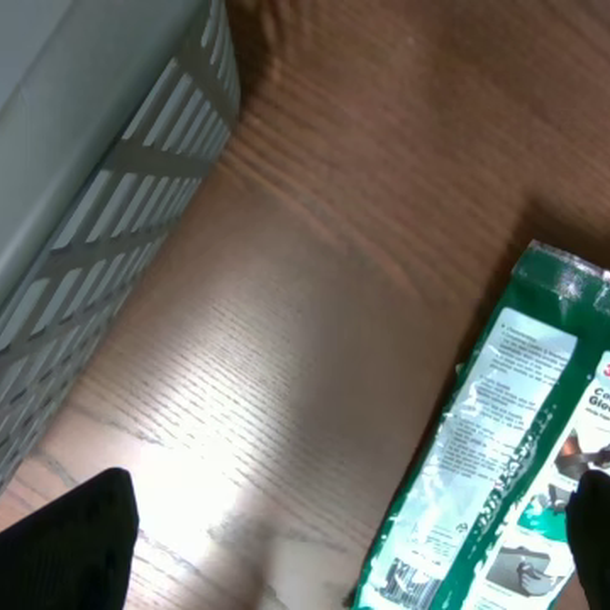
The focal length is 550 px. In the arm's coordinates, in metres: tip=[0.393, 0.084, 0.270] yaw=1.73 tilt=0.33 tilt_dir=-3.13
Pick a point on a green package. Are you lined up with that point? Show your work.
Green package: at (593, 353)
Going straight down, the gripper lands at: (327, 300)
Error right in the picture ≈ 0.166 m
Error up in the picture ≈ -0.027 m
Picture right, in the arm's axes = (cos(yaw), sin(yaw)) = (cos(1.73), sin(1.73)) = (-0.159, 0.987)
Picture up, in the arm's axes = (-sin(yaw), cos(yaw)) = (-0.987, -0.159)
Move = error right × picture right + error up × picture up = 0.166 × (-0.159, 0.987) + (-0.027) × (-0.987, -0.159) = (0.000, 0.168) m
New position = tip + move = (0.393, 0.084) + (0.000, 0.168) = (0.393, 0.252) m
Distance to move = √(0.000² + 0.168²) = 0.168 m
Lined up (within 0.02 m)? 0.168 ≥ 0.02, so no
